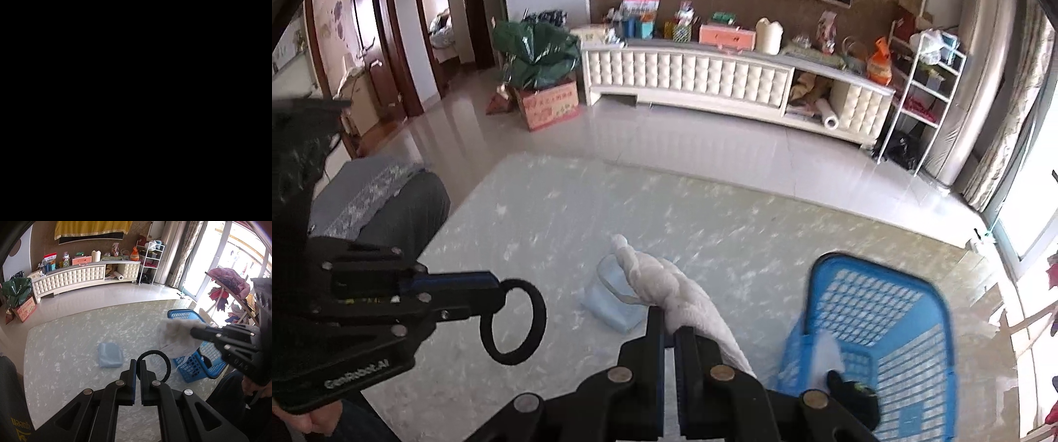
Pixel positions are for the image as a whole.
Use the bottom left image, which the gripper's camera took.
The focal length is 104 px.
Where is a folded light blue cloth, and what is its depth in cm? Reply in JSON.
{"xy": [110, 355], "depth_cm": 31.9}
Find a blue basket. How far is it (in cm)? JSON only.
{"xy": [195, 365], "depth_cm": 25.7}
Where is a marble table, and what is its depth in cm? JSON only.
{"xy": [68, 348], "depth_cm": 30.0}
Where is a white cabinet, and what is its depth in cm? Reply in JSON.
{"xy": [81, 275], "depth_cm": 109.9}
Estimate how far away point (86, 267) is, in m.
1.03
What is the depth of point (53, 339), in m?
0.30
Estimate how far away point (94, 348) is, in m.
0.33
